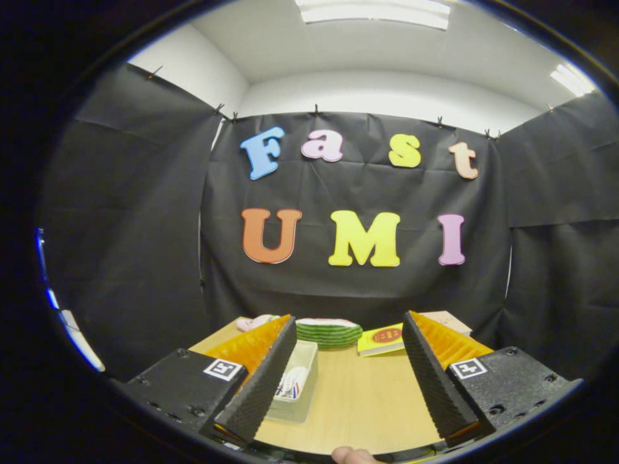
1. Need depth of the yellow book located at (x=382, y=339) from the camera. [metres] Round it. Answer "can't see it" if you can't see it.
0.70 meters.
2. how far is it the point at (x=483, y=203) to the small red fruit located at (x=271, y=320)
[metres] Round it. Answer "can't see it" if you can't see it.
can't see it
